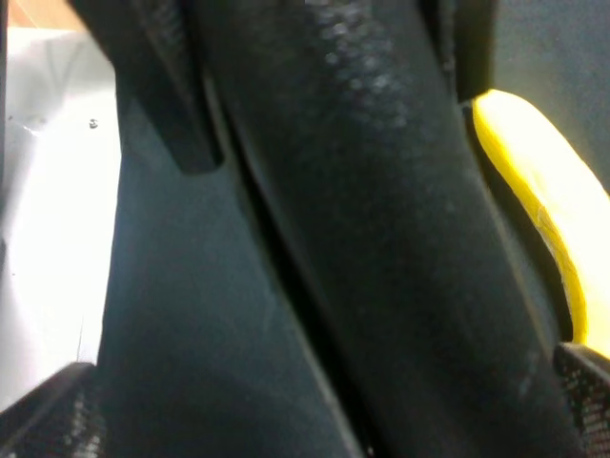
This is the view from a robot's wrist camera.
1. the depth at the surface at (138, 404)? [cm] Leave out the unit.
32.2
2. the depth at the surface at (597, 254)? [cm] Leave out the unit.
29.3
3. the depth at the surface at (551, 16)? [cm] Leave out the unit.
35.2
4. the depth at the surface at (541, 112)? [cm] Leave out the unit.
34.3
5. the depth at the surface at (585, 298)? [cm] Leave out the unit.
29.2
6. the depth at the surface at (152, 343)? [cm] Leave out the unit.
32.7
